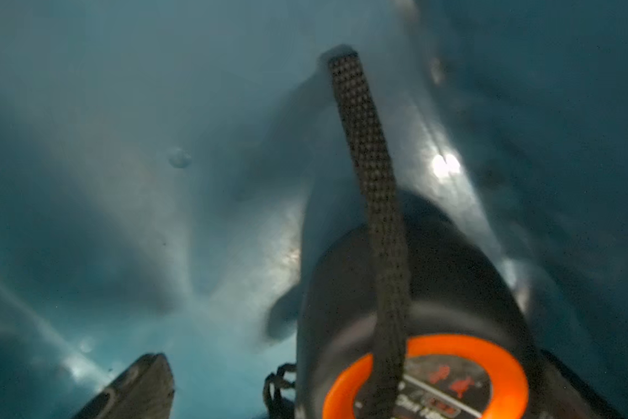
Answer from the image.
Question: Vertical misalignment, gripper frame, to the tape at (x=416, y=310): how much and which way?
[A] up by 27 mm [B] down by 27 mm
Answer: A

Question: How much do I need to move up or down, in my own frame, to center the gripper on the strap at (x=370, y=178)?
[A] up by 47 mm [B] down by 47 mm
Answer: A

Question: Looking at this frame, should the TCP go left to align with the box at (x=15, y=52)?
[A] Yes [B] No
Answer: A

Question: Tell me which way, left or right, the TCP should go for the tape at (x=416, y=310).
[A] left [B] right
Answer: B

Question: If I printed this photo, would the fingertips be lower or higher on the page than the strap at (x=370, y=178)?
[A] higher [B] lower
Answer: B

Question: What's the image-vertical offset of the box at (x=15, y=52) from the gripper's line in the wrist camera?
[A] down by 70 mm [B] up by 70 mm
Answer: B

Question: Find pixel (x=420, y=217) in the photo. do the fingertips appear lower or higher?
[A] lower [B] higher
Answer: A

